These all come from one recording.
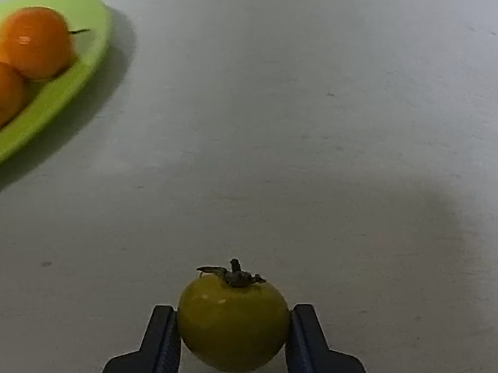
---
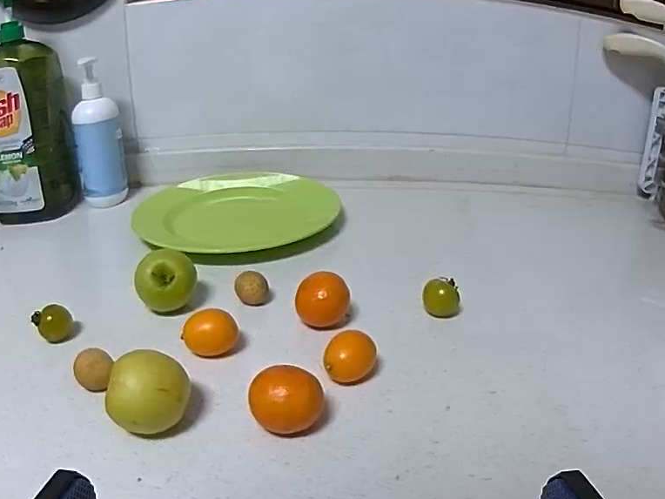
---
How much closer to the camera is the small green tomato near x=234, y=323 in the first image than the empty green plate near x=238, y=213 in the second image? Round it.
0.48 meters.

